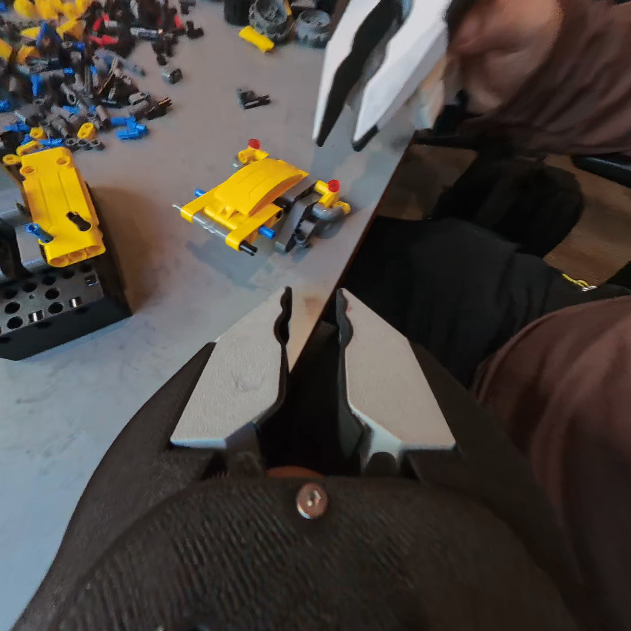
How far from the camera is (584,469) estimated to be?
14.5 cm

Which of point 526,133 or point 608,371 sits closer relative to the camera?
point 608,371

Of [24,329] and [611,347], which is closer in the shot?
[24,329]

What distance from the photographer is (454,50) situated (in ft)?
0.55

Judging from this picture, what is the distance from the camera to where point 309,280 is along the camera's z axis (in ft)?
0.55

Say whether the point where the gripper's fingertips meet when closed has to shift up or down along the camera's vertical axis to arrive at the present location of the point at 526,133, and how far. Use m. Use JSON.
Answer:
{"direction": "up", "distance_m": 0.141}

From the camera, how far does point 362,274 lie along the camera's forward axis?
1.004 ft

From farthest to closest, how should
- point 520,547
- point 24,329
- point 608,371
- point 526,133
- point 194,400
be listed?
point 526,133, point 608,371, point 24,329, point 194,400, point 520,547

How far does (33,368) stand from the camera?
134 millimetres

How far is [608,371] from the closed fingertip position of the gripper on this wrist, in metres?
0.18

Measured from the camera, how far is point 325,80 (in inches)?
6.24

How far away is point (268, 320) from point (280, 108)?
215 mm

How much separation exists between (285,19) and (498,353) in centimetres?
36.8

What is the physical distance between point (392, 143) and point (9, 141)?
0.909ft

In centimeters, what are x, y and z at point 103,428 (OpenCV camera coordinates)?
(-10.2, 5.4, 12.7)

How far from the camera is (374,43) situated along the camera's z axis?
6.49 inches

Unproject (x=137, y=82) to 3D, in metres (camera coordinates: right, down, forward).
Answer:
(-0.149, -0.195, 0.222)

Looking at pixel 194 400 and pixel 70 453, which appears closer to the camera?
pixel 194 400

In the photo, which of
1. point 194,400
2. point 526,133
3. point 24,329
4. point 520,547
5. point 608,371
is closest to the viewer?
point 520,547

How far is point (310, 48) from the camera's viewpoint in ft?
0.86

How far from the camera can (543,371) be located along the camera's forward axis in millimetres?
197

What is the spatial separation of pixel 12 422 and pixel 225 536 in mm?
151

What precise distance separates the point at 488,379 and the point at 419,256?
0.14m

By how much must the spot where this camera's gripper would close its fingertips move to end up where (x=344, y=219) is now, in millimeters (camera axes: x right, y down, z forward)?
(21, -53, 34)

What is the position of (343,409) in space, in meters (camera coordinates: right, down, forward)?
(0.008, 0.026, 0.074)

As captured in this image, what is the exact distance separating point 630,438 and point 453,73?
0.25 metres

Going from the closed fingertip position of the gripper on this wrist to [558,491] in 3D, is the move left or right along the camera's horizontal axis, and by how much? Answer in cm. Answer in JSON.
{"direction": "right", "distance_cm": 14.0}
